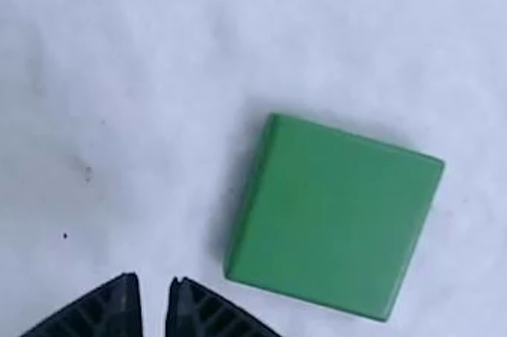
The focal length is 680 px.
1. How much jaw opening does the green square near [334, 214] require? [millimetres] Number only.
37
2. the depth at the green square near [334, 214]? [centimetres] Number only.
13.8
